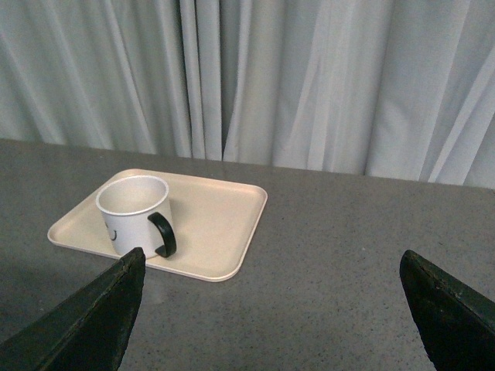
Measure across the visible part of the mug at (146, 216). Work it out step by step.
Actual span ≈ 8.4 cm
Edges: (104, 222), (171, 213)
Span in the image = √((171 − 104)² + (222 − 213)²) = 68 px
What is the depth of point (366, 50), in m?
0.513
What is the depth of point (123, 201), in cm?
44.7
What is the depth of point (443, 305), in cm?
8.0
